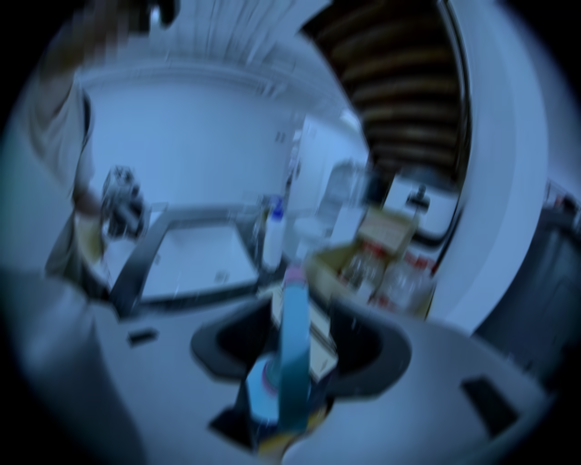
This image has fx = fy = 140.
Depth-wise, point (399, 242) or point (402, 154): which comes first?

point (399, 242)

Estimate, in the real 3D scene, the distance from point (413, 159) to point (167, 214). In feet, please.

roughly 8.3 ft

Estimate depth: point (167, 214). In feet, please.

roughly 1.8 ft

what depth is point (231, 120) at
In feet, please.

roughly 5.6 ft

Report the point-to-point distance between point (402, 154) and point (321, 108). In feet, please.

roughly 6.0 ft

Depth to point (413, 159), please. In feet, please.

roughly 4.5 ft

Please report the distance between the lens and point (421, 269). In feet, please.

roughly 1.8 ft

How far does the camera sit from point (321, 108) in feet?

roughly 7.1 ft

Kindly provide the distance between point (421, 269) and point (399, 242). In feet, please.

roughly 0.6 ft

